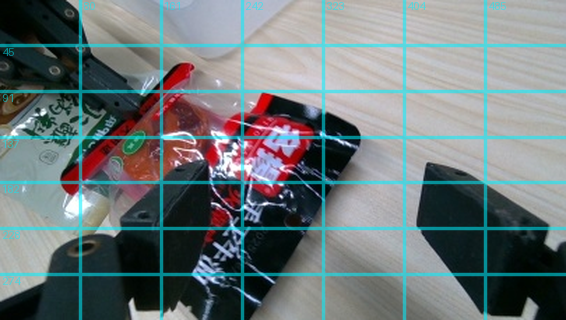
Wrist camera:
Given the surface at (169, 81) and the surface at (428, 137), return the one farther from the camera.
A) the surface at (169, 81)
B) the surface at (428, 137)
A

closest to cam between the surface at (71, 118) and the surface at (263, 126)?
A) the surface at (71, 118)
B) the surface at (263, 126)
B

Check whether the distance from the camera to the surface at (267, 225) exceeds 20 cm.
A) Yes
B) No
B

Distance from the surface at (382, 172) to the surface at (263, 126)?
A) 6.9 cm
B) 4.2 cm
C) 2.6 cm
A

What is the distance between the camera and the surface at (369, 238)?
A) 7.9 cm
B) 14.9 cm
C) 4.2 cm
B

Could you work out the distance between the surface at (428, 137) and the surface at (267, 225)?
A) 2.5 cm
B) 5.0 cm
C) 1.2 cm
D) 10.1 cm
D

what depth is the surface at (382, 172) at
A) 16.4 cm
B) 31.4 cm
A

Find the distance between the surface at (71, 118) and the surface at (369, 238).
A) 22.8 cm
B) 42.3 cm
A

